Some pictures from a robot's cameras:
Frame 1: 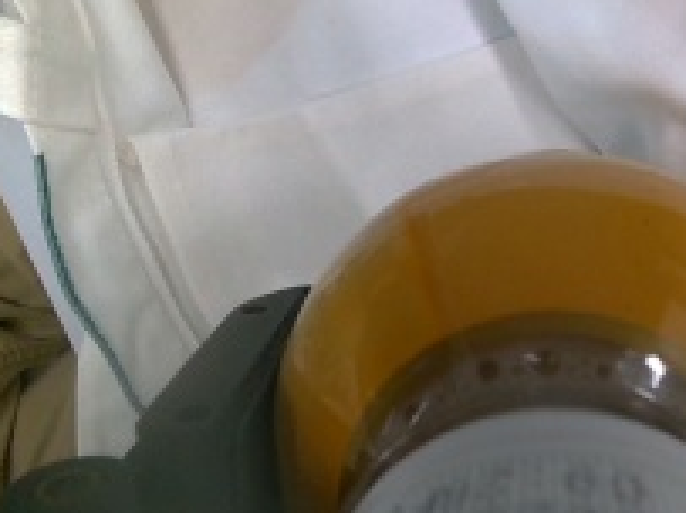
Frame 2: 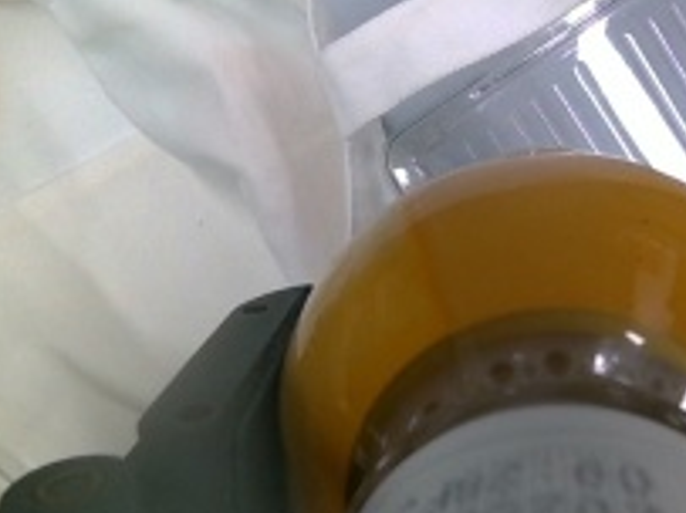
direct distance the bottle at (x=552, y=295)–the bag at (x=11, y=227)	0.30m
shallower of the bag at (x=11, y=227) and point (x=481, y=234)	point (x=481, y=234)
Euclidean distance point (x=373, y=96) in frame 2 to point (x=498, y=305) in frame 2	0.14m
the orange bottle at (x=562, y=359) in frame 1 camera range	0.07m
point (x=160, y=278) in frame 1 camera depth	0.23m
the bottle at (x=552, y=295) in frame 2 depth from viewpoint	0.07m
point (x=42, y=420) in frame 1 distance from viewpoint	0.45m
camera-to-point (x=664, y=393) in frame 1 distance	0.06m
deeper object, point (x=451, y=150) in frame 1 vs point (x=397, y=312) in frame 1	point (x=451, y=150) in frame 1
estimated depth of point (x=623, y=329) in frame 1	0.07m
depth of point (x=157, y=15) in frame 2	0.24m
